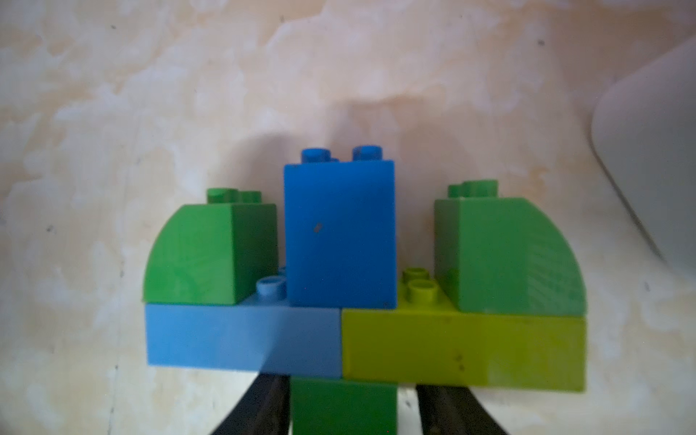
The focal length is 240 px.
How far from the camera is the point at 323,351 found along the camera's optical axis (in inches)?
2.73

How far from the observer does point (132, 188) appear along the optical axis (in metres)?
0.11

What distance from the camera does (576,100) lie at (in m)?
0.09

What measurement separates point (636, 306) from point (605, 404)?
36 millimetres

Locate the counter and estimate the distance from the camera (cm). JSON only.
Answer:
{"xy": [113, 94], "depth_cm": 11.3}

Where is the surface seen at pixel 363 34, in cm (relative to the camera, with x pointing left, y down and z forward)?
(-0.5, -6.7, 9.8)

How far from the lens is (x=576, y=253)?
0.09 metres

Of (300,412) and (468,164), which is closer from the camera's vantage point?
(300,412)

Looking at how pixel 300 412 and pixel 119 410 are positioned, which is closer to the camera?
pixel 300 412

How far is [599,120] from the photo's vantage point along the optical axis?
0.281 ft

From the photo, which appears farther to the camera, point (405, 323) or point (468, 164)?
point (468, 164)

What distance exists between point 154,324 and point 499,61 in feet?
0.48

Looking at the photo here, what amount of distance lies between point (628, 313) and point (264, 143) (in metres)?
0.15

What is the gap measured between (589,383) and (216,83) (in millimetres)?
188

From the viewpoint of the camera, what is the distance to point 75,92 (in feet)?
0.38

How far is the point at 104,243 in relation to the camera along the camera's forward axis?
11.5 cm

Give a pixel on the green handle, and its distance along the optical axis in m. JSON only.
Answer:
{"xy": [343, 410], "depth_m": 0.069}

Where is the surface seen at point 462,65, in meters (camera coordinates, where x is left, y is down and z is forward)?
(-0.043, -0.054, 0.094)

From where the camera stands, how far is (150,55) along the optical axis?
0.11m
